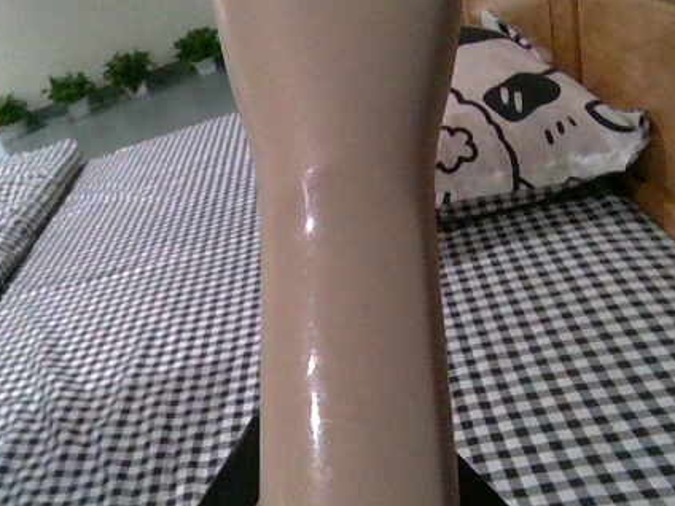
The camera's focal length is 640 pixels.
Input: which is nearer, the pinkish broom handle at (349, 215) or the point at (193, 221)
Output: The nearer one is the pinkish broom handle at (349, 215).
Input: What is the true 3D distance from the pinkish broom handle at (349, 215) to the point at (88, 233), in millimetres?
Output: It comes to 1253 mm.
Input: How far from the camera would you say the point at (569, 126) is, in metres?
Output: Estimated at 0.770 m.
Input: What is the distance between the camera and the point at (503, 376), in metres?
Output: Roughly 0.616 m from the viewpoint.
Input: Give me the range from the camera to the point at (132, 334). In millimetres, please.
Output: Around 865 mm.
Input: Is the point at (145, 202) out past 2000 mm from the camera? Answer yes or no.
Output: No.
